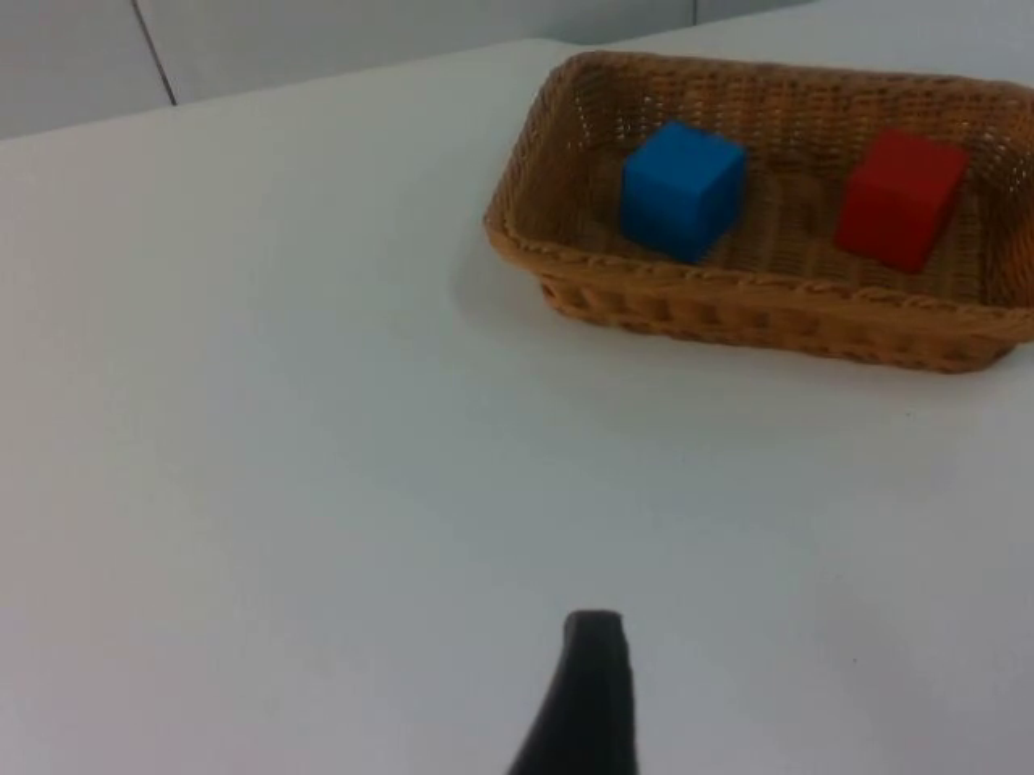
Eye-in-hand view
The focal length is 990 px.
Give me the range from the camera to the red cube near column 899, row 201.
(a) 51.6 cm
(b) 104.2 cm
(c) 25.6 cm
a
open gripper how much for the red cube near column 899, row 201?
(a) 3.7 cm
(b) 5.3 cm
b
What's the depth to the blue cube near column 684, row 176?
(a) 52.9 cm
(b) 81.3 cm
a
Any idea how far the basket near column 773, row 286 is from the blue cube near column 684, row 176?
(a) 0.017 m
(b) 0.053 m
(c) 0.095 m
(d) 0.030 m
c
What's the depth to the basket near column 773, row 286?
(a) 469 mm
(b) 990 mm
a
